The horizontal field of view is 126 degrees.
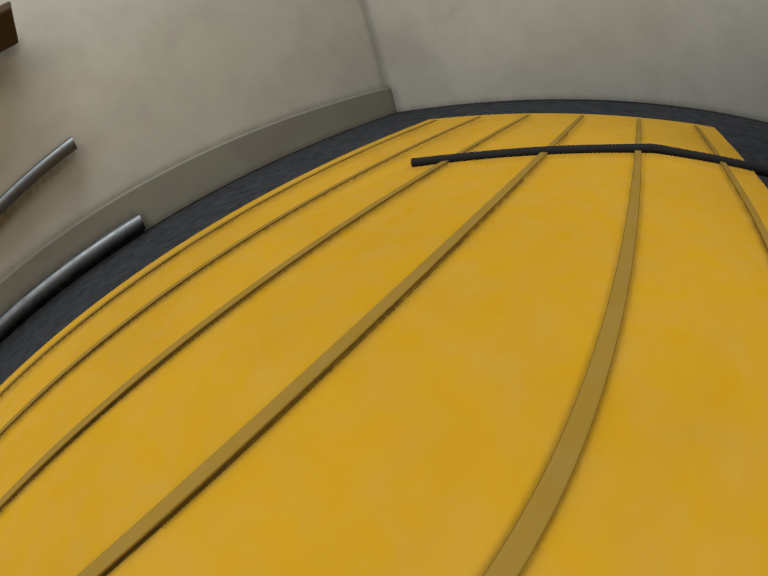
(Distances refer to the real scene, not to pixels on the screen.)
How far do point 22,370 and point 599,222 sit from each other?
1.079 metres

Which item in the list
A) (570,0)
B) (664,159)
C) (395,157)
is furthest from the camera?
(570,0)

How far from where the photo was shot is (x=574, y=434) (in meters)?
0.172

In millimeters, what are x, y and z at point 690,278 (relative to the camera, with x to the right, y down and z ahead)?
(296, -9, 245)

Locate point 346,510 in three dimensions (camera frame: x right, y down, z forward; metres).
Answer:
(-0.022, 0.131, 0.176)

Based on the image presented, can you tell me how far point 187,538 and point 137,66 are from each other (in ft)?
5.030

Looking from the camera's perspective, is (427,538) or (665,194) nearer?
(427,538)

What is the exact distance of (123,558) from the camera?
14.9 centimetres

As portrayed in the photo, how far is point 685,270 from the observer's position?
10.07 inches

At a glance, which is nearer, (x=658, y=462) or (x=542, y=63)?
(x=658, y=462)

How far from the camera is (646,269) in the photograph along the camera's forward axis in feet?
0.904

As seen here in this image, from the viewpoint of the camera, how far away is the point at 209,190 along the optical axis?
4.233 ft

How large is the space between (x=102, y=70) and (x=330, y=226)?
124.5 centimetres

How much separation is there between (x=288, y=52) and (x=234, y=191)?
2.828 feet

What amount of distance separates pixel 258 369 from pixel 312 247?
22.9 centimetres

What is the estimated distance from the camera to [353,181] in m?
0.761

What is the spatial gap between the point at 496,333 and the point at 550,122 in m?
0.944

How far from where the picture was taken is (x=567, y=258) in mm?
325

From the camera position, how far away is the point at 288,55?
142.3 centimetres

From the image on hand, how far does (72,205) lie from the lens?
35.15 inches

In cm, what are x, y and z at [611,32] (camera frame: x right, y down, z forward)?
(100.7, -113.0, 101.4)

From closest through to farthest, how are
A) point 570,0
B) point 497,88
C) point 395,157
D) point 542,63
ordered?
point 395,157, point 570,0, point 542,63, point 497,88

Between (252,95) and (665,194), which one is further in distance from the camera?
(252,95)
